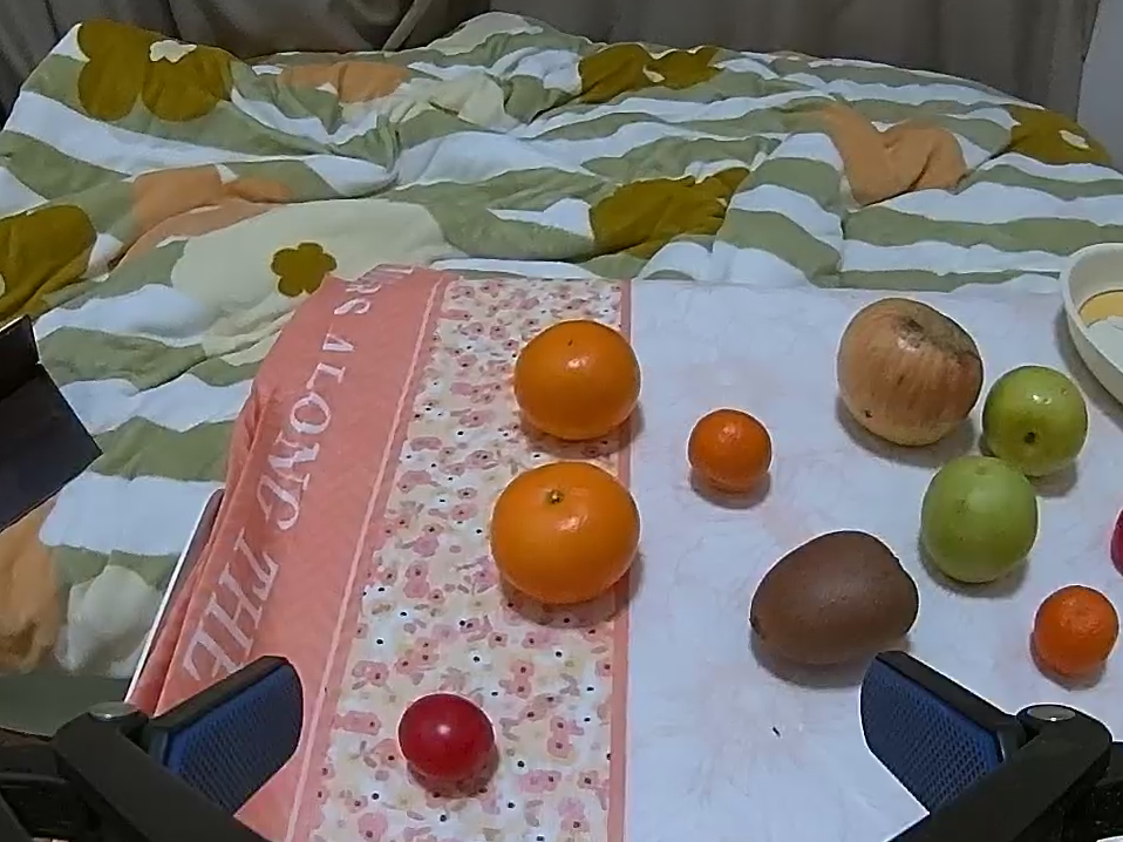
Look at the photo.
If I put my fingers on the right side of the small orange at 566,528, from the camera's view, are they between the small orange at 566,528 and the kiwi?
Yes

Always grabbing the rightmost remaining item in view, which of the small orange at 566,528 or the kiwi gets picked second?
The small orange

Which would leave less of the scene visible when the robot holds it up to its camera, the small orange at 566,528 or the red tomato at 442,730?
The small orange

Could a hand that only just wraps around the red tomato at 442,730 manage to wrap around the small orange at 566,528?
No

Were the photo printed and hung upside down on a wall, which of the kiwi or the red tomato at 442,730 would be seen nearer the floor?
The kiwi

